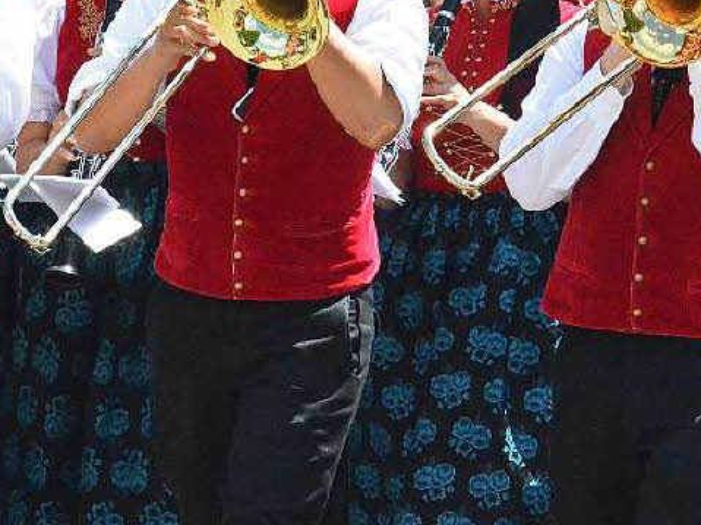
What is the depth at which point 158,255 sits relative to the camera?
907 centimetres

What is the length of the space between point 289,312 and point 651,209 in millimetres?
860

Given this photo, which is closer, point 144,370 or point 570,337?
point 570,337

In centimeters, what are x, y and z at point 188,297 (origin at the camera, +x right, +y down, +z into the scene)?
(-31, 7, 884)

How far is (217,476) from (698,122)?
55.9 inches

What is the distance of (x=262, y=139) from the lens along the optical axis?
8.74 m

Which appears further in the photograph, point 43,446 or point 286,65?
point 43,446

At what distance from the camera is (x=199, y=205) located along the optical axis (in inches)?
348

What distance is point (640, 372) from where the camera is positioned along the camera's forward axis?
815cm

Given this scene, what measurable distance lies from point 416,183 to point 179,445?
7.05 feet

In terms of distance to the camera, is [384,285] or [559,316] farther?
[384,285]

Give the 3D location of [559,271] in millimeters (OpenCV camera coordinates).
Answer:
(382, 16, 8478)

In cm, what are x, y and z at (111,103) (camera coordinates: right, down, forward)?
(-45, -30, 872)

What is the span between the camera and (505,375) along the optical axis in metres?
10.5

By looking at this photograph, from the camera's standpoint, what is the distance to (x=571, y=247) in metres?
8.42

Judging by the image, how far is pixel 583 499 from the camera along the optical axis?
8267mm

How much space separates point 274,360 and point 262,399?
84 millimetres

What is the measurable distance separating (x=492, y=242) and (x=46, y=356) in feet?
3.42

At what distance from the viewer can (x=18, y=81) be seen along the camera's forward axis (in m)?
8.94

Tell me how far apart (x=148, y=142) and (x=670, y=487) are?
2.58 metres

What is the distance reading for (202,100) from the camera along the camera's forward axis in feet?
28.9
